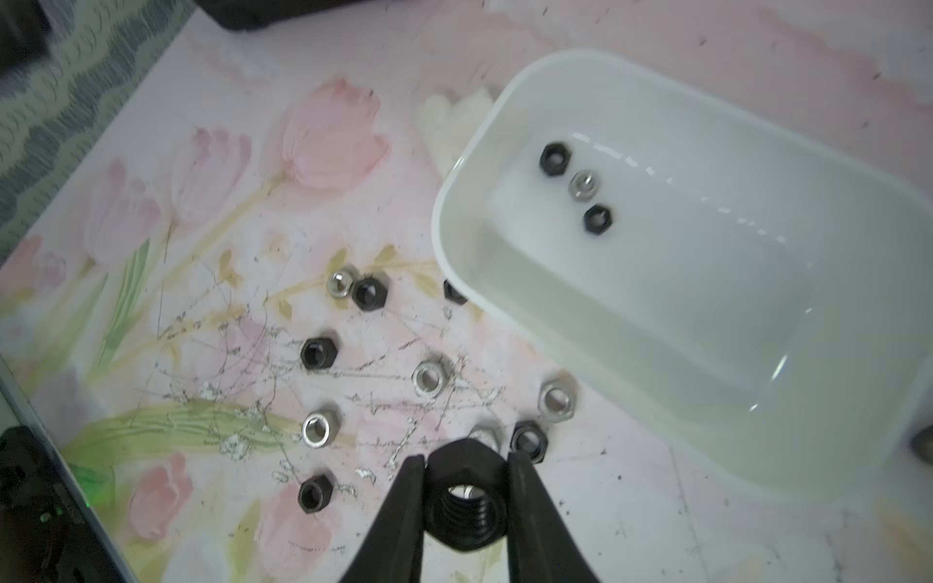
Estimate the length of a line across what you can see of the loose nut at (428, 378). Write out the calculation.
Real span: about 2.8 cm
Opposite edges: (411, 378), (448, 378)
Span in the image = 448 - 411 = 37 px
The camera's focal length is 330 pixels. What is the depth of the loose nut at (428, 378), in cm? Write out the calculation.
Depth = focal length * real span / span in the image = 330 * 2.8 / 37 = 25.0 cm
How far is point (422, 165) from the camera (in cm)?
28.4
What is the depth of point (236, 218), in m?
0.310
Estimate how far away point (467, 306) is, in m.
0.255
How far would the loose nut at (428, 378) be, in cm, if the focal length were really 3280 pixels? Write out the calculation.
Depth = focal length * real span / span in the image = 3280 * 2.8 / 37 = 248.2 cm
